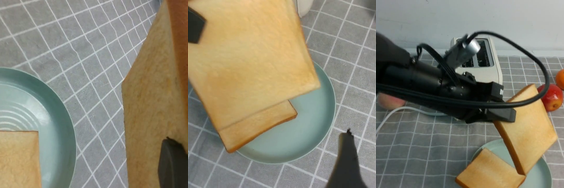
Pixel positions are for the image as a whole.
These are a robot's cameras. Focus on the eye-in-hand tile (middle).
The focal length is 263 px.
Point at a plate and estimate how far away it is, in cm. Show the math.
Position in the image: (303, 124)
Edge pixels: (264, 163), (332, 86)
Apparent span = sqrt((332 - 264)**2 + (163 - 86)**2) = 103 px
Real span ~ 15.9 cm
Depth = focal length * real span / apparent span = 263 * 15.9 / 103 = 40.6 cm
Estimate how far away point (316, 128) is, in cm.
41.4
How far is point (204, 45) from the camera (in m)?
0.238
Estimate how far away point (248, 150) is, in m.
0.405
